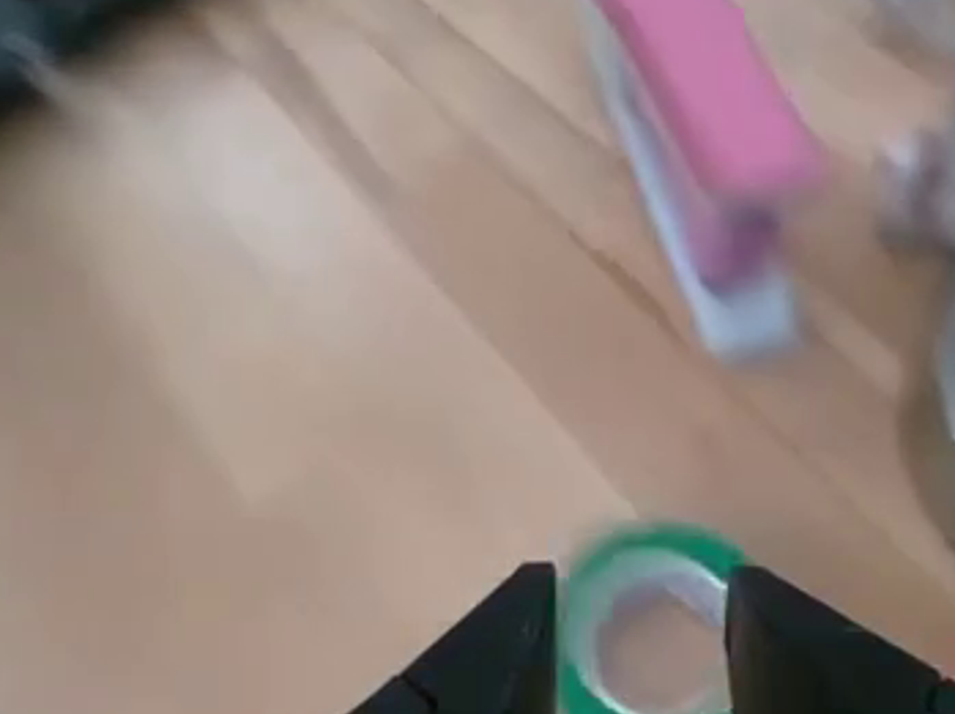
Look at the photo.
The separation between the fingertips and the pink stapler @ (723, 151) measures 6.0 inches.
